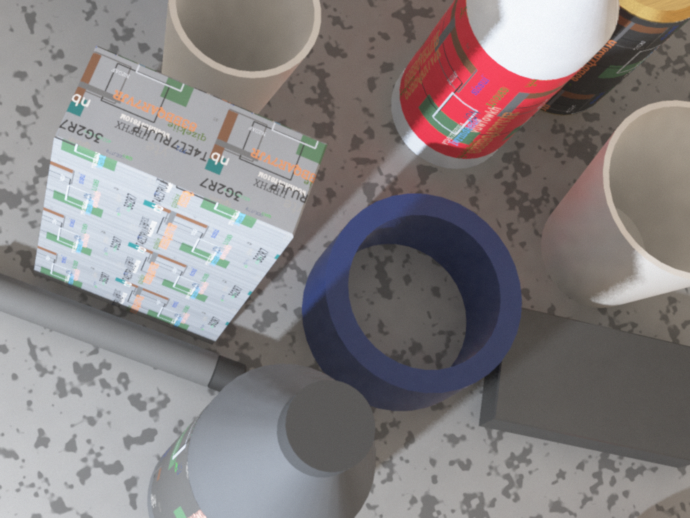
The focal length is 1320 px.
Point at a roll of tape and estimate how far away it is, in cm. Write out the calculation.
Position in the image: (466, 265)
Edges: (333, 240), (494, 368)
Size in pixels = √((494 − 333)² + (368 − 240)²) = 206 px
Real size ≈ 9.7 cm
Distance from the camera = focal length × real size / size in pixels = 1320 × 9.7 / 206 = 62.2 cm
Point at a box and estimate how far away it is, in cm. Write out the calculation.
Position in the image: (169, 197)
Edges: (52, 153), (282, 252)
Size in pixels = √((282 − 52)² + (252 − 153)²) = 250 px
Real size ≈ 9.1 cm
Distance from the camera = focal length × real size / size in pixels = 1320 × 9.1 / 250 = 48.0 cm
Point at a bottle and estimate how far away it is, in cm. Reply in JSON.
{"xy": [271, 451], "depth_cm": 44.3}
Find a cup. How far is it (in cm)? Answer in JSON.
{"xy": [238, 45], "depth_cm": 65.3}
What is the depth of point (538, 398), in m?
0.651
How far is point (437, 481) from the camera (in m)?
0.648
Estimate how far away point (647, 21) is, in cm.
61.6
